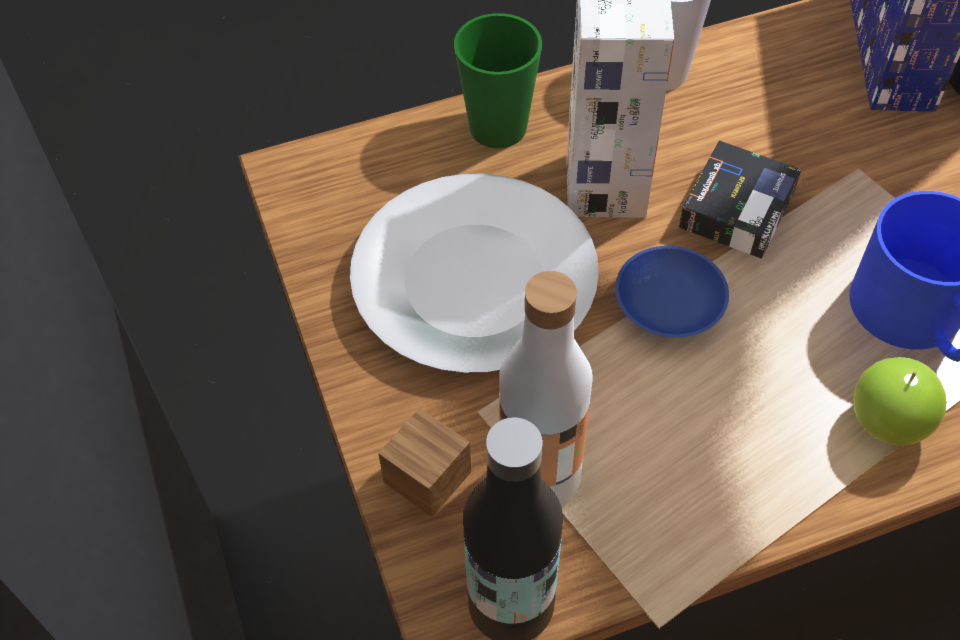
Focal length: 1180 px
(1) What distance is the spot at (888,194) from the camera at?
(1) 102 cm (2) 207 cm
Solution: 1
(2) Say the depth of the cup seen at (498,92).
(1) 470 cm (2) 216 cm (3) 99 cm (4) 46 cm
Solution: 3
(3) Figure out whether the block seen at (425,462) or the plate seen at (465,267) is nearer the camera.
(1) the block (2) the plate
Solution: 1
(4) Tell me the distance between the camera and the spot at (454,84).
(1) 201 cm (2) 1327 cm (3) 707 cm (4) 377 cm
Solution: 1
